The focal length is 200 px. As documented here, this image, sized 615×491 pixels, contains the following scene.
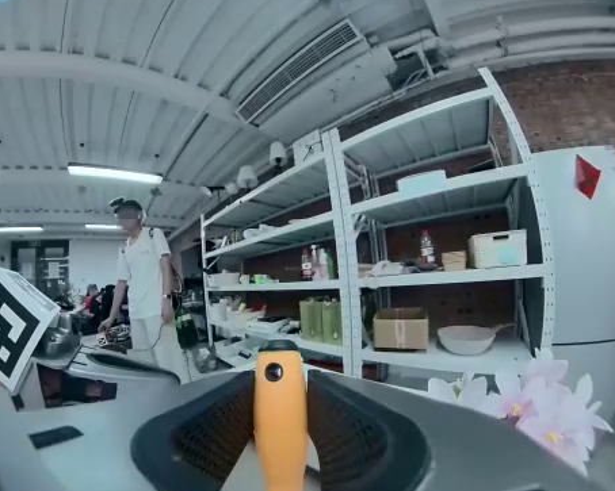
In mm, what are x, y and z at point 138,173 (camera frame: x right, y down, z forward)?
(-2026, -960, 2001)

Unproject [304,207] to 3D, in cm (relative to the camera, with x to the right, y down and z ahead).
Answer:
(-3.3, -41.1, 222.4)

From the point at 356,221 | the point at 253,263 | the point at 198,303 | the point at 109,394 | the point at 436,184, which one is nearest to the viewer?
the point at 109,394

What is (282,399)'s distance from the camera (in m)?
0.085

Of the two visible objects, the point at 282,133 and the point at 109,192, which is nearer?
the point at 282,133

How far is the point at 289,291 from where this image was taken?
230.1 centimetres

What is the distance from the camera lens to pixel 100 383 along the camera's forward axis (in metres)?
0.086

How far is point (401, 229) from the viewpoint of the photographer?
1.602 m

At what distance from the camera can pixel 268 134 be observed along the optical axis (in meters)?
2.037

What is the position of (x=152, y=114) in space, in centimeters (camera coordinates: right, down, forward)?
(-157.5, -146.9, 166.1)

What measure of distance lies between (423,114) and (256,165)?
232.4 cm

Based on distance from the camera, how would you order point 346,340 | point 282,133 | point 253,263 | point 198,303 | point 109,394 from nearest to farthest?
point 109,394 < point 346,340 < point 282,133 < point 253,263 < point 198,303

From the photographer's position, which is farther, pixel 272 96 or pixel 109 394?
pixel 272 96

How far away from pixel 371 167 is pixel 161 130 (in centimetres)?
232.7

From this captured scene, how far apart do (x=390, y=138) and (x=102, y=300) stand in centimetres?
424.7

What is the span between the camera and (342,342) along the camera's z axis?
1.204 meters

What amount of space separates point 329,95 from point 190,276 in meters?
3.248

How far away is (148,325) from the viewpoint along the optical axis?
45.98 inches

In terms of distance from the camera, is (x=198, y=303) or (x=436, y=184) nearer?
(x=436, y=184)

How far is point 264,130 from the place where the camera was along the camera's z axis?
1.961 meters

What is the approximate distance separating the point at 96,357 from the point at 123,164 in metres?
3.454

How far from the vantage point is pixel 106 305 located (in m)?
2.350

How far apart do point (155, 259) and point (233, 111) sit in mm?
1624
